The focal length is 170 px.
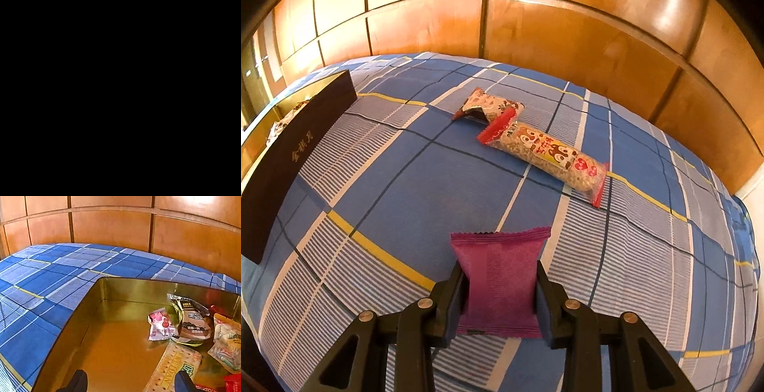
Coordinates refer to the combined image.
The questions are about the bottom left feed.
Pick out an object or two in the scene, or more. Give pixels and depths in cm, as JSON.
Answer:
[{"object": "cracker pack", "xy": [170, 372], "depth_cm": 18.0}, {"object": "gold tin", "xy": [81, 327], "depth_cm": 25.7}]

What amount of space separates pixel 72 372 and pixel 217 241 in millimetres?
526

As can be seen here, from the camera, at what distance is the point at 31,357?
8.89 inches

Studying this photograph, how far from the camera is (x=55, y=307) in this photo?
333mm

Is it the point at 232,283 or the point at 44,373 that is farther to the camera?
the point at 232,283

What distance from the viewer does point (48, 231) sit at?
82.1cm

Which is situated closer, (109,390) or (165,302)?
(109,390)

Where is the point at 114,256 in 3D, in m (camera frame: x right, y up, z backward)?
(-0.022, 0.124, -0.561)

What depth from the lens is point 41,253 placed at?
26.28 inches

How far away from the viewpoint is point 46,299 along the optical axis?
360 millimetres

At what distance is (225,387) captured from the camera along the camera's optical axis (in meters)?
0.171

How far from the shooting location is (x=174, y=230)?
0.526m

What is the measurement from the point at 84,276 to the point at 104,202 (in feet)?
1.162

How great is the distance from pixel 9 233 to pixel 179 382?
1.386 m

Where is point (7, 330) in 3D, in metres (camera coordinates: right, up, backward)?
(-0.220, -0.058, -0.277)

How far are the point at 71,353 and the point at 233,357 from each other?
228 mm

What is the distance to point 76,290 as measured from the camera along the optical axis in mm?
385

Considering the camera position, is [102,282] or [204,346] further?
[102,282]
